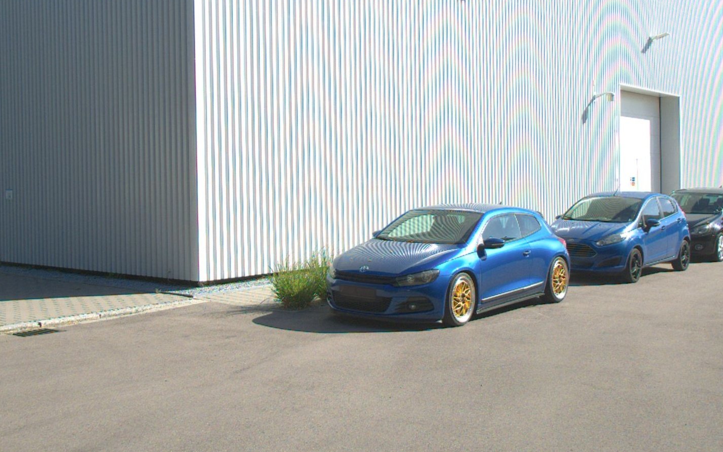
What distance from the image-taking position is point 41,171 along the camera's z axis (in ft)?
52.2

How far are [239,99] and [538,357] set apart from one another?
7.33 metres

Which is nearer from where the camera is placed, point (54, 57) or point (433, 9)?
point (54, 57)

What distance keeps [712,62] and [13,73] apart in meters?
25.6

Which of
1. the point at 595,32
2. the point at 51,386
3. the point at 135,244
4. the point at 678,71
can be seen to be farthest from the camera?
the point at 678,71

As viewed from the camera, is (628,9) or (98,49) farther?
(628,9)

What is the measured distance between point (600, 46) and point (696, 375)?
59.7ft

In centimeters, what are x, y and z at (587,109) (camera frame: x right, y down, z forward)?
(649, -321, 2389)

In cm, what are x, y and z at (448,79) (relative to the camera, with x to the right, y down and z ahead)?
(192, -308, 1813)

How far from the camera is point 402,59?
16828 mm

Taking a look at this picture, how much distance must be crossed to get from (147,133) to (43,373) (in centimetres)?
694

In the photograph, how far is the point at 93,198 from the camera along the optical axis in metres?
14.8

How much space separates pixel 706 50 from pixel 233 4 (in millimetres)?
23365

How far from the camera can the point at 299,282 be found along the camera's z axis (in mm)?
11167

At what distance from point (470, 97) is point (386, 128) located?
3.13m

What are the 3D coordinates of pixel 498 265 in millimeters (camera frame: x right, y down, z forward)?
(1737, 476, 10572)

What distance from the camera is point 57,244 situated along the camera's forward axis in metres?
15.7

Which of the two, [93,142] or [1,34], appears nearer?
[93,142]

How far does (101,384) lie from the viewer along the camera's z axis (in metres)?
6.59

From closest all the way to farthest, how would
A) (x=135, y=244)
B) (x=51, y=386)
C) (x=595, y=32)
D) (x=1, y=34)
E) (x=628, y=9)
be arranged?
(x=51, y=386) → (x=135, y=244) → (x=1, y=34) → (x=595, y=32) → (x=628, y=9)

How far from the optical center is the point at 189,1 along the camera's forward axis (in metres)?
12.8

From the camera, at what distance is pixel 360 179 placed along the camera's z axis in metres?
15.9

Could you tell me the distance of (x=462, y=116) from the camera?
18.6m
